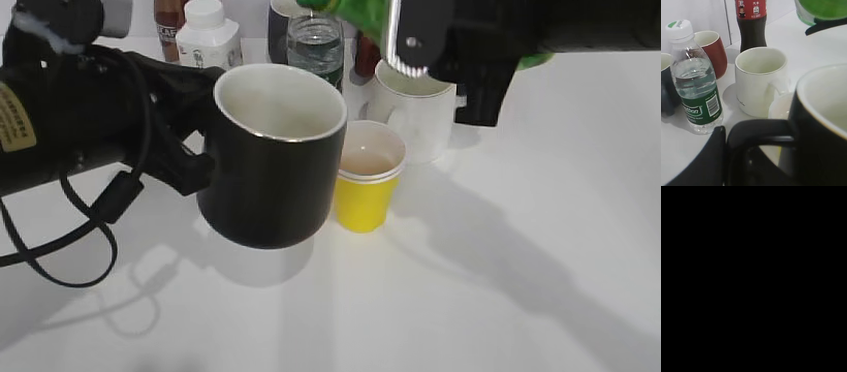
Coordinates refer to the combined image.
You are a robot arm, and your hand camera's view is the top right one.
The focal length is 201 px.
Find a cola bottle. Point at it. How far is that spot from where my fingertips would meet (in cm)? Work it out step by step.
Where the fingertips would meet: at (730, 146), depth ~ 12.0 cm
Cola bottle: at (750, 21), depth ~ 38.7 cm
Ahead = object depth - fingertip depth = 38.7 - 12.0 = 26.7 cm
Right of the fingertips ~ 4.4 cm
Down from the fingertips ~ -16.3 cm
Straight-line distance = sqrt(ahead**2 + right**2 + down**2) = sqrt(26.7**2 + 4.4**2 + (-16.3)**2) = 31.6 cm
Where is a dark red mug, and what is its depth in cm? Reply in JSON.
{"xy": [714, 51], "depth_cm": 40.0}
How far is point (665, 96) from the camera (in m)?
0.321
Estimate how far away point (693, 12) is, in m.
0.454
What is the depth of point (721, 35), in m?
0.533
